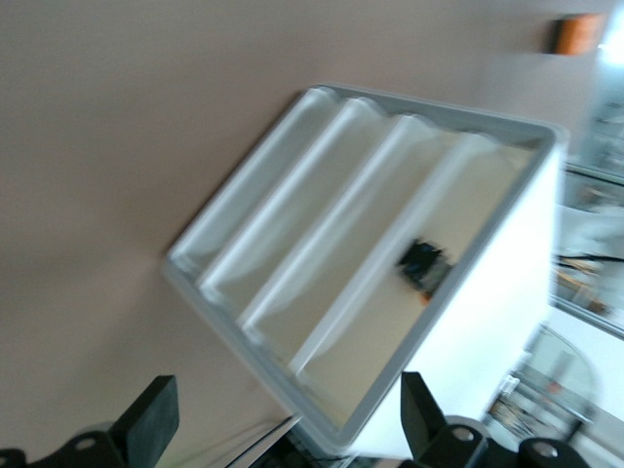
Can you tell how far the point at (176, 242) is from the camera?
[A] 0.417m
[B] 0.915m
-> A
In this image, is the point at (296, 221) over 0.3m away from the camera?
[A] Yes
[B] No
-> A
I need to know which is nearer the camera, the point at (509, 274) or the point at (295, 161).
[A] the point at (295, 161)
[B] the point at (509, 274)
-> B
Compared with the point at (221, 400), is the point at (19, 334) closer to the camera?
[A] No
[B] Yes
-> B
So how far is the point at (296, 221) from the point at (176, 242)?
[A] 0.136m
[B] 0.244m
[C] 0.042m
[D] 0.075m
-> A
